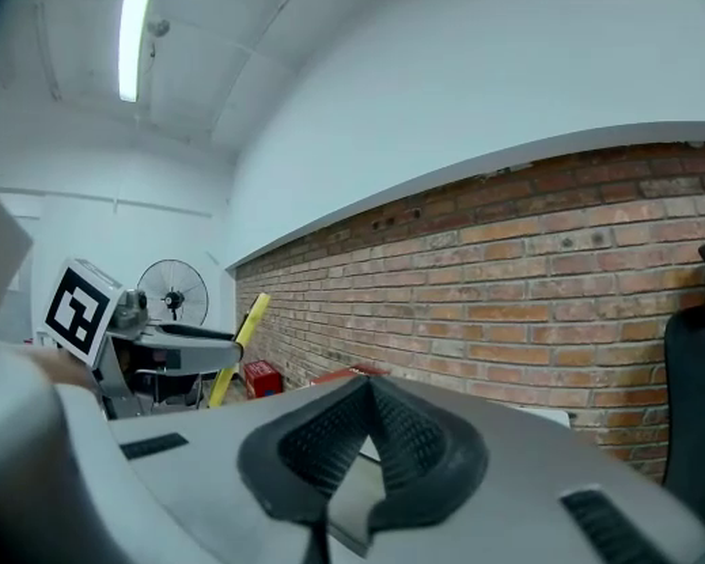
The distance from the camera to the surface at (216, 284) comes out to 2319 millimetres.
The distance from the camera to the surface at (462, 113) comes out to 401 millimetres.
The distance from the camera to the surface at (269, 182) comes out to 1341 millimetres.
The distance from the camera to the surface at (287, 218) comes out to 1080 millimetres.
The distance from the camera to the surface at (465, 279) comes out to 544 millimetres.
